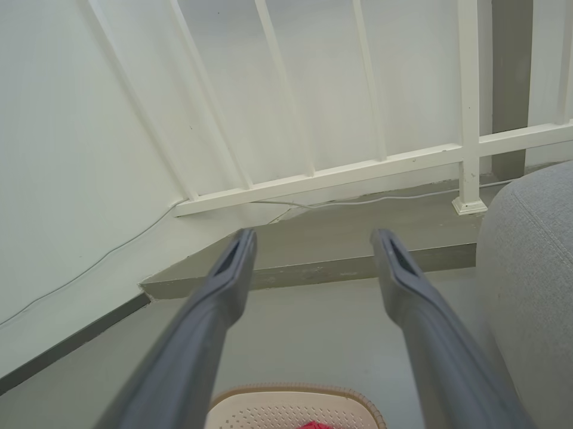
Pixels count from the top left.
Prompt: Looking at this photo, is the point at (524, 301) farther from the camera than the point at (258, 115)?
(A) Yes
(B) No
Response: B

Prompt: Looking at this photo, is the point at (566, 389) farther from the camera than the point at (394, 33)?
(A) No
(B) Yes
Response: A

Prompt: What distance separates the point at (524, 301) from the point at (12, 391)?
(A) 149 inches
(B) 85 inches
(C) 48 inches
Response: C

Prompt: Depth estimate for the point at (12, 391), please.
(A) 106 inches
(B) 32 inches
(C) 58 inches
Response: B

